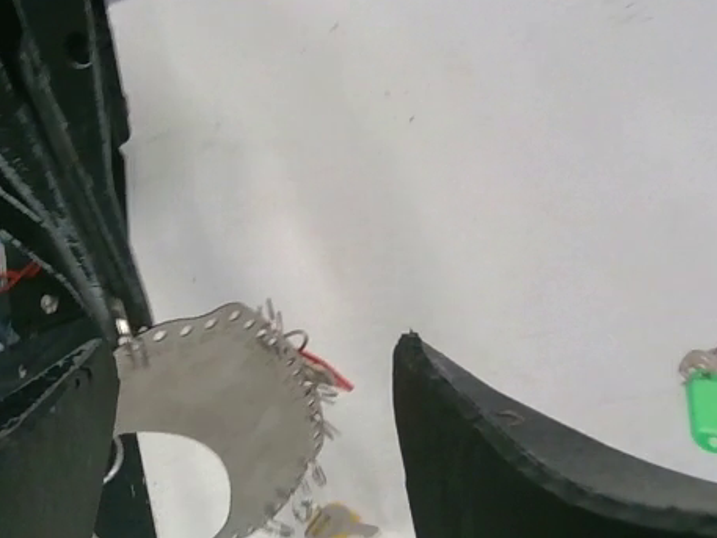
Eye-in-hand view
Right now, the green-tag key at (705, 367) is 15 inches from the gripper tips.
